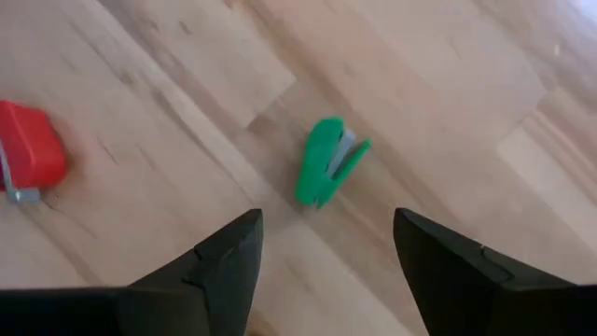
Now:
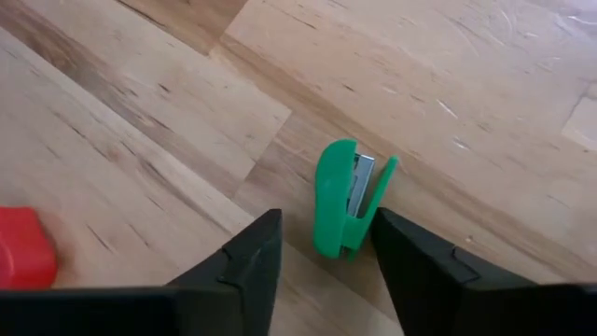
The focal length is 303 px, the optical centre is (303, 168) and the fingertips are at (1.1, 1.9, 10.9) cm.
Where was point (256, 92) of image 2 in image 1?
[269, 53]
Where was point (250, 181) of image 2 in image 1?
[250, 130]
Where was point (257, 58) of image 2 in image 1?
[275, 21]
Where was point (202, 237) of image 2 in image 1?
[203, 170]
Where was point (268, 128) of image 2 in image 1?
[273, 88]
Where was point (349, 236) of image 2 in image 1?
[322, 191]
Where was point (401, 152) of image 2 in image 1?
[377, 136]
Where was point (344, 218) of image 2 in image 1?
[322, 178]
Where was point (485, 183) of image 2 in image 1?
[433, 172]
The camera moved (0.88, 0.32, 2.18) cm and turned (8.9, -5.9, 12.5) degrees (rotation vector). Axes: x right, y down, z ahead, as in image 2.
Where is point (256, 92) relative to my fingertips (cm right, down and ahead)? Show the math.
Match in image 1: (269, 53)
Lens distortion: small
Corrected for the turn = (269, 53) rotated by (-8.9, 5.9, -12.5) degrees = (283, 111)
Disparity in x = 283 - 256 = 27 px
Pixels from centre = 283 - 303 = -20 px
Depth = (focal length * move right - pixels from centre * move ahead) / disparity = (303 * 0.88 - (-20) * 2.18) / 27 = (266.64 - (-43.6)) / 27 = 310.24 / 27 = 11.5 cm
Right of the camera = (x - centre x) * depth / focal length = (256 - 303) * 11.5 / 303 = -1.8 cm
Down from the camera = (y - centre y) * depth / focal length = (92 - 168) * 11.5 / 303 = -2.9 cm
From the fingertips = (right, down, depth) - fingertips = (-1.8, -2.9, 11.5) - (1.1, 1.9, 10.9) = (-2.9, -4.8, 0.6) cm
If I closed now, would that point be between the fingertips? no
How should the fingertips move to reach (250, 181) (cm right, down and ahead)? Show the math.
Match in image 1: (250, 130)
Lens distortion: small
Corrected for the turn = (250, 130) rotated by (-8.9, 5.9, -12.5) degrees = (280, 186)
Disparity in x = 280 - 250 = 30 px
Pixels from centre = 280 - 303 = -23 px
Depth = (focal length * move right - pixels from centre * move ahead) / disparity = (303 * 0.88 - (-23) * 2.18) / 30 = (266.64 - (-50.14)) / 30 = 316.78 / 30 = 10.6 cm
Right of the camera = (x - centre x) * depth / focal length = (250 - 303) * 10.6 / 303 = -1.9 cm
Down from the camera = (y - centre y) * depth / focal length = (181 - 168) * 10.6 / 303 = 0.5 cm
From the fingertips = (right, down, depth) - fingertips = (-1.9, 0.5, 10.6) - (1.1, 1.9, 10.9) = (-3.0, -1.4, -0.3) cm
If I closed now, would that point be between the fingertips? maybe
